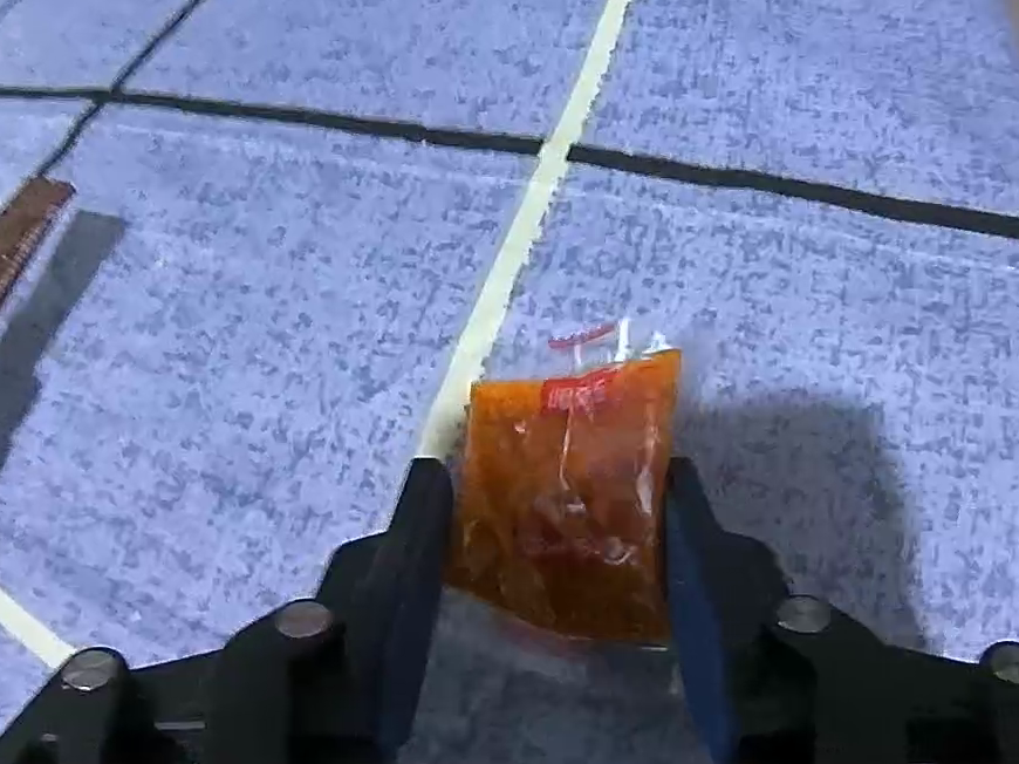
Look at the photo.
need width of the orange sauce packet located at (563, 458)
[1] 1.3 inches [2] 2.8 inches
1
